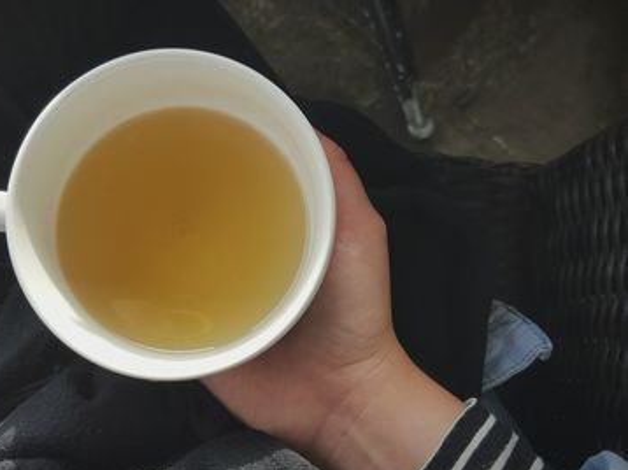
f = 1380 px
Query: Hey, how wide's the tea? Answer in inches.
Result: 3.1 inches
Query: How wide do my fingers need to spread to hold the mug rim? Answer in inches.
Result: 3.7 inches
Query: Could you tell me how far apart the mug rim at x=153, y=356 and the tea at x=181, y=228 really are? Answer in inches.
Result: 2.0 inches
